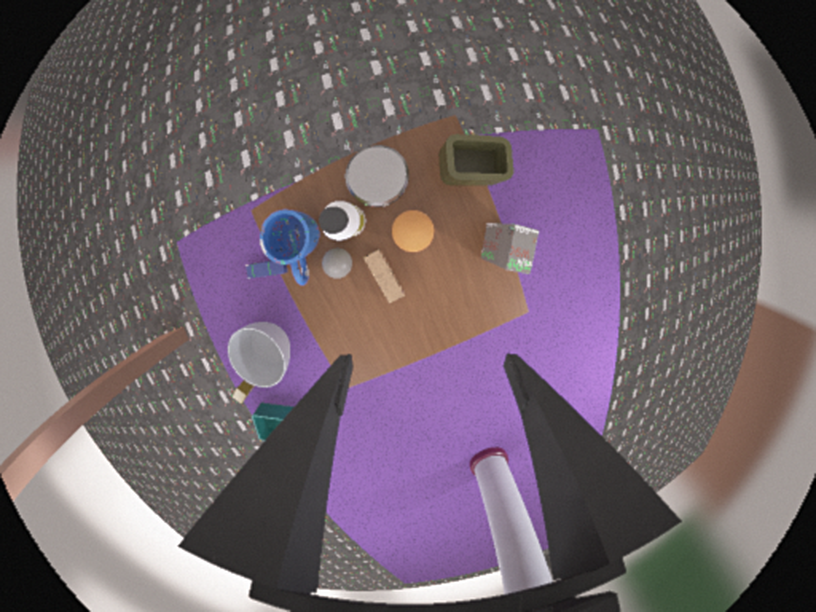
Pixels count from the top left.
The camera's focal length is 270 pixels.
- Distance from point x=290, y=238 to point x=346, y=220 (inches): 6.0
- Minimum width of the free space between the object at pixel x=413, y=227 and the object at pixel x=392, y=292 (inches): 1.0
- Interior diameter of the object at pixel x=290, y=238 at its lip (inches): 2.4
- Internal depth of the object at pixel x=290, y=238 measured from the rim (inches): 2.2
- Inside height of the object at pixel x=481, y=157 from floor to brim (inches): 1.9
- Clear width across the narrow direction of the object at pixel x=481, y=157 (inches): 1.7
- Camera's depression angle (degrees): 72
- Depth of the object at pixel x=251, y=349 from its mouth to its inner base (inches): 2.3
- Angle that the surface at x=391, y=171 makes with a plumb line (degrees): 90
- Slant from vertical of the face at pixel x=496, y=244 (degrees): 0
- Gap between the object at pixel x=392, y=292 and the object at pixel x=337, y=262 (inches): 0.7
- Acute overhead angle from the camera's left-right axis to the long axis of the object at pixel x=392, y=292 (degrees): 62
